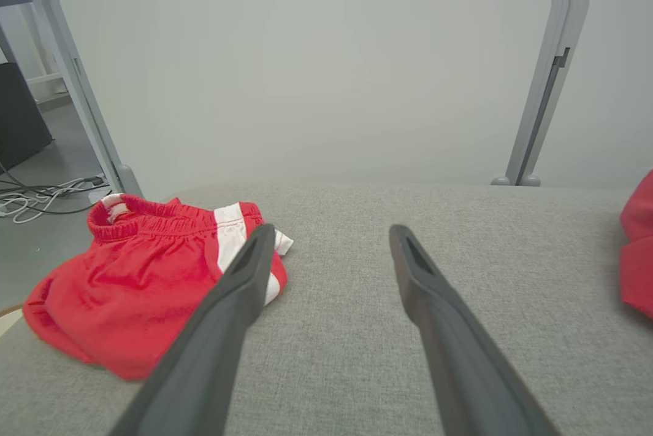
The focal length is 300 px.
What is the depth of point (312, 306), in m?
0.226
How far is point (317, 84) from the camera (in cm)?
62.0
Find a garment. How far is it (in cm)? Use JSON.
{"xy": [108, 309], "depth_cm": 18.8}
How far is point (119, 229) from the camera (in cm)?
27.4
